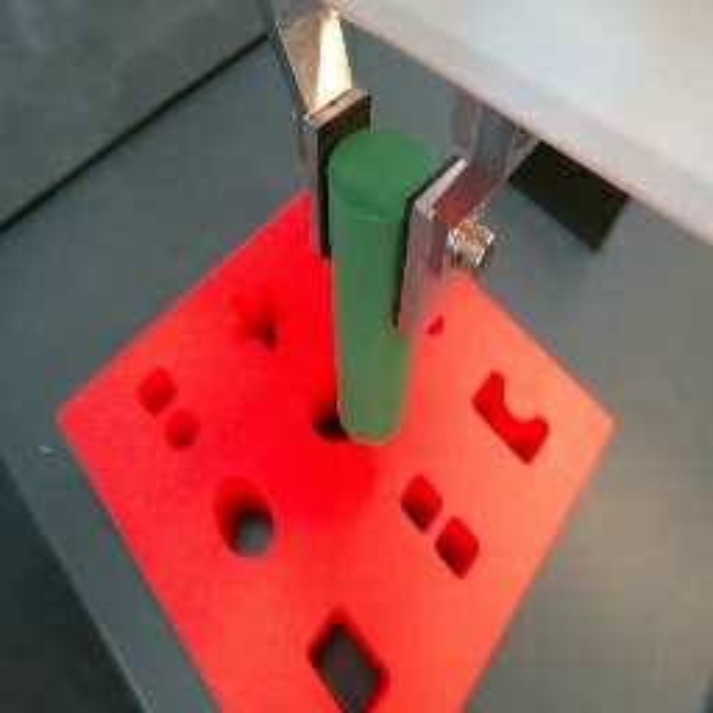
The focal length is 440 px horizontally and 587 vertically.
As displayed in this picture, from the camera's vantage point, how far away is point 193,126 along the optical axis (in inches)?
16.15

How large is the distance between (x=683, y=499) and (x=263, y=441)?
279 mm

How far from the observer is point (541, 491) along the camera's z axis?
0.24m

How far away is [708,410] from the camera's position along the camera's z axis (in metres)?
0.32

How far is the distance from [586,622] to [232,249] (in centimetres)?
31.6

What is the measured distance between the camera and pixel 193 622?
20.5 centimetres

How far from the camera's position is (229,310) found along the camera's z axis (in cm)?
27.3

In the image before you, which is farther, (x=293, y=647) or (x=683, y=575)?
(x=683, y=575)

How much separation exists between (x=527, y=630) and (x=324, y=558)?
0.13m

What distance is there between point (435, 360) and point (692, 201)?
0.672 feet

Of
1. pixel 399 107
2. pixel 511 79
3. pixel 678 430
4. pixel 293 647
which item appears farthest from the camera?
pixel 399 107

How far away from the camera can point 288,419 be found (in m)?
0.25

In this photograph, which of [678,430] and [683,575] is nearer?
[683,575]

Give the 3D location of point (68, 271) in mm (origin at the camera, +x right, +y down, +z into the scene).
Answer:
(-220, -52, 340)

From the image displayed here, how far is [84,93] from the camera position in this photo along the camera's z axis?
37.4cm

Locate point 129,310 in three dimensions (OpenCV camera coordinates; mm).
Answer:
(-166, -28, 329)

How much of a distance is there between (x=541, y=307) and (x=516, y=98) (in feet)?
0.99

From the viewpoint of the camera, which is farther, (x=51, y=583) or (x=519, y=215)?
(x=519, y=215)

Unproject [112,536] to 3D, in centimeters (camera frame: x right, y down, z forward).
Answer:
(-14.5, 8.2, 26.6)

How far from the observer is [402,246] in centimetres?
12.3

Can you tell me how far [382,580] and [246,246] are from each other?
0.18 metres

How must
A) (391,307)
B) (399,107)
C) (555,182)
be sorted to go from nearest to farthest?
1. (391,307)
2. (555,182)
3. (399,107)

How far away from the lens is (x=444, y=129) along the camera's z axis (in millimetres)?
423
